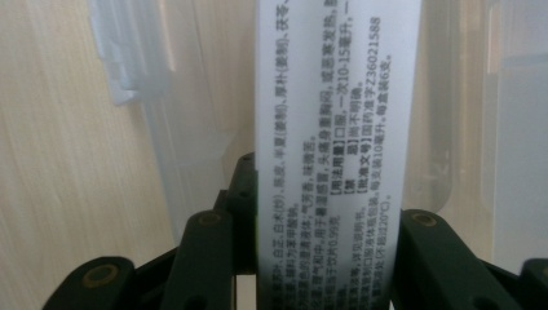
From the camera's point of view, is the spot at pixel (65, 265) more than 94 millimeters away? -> yep
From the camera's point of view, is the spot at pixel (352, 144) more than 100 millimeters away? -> nope
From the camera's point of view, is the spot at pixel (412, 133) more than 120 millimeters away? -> yep
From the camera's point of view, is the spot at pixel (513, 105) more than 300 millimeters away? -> nope
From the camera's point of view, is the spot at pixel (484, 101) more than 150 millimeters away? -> yep
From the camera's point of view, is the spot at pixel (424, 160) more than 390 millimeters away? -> nope
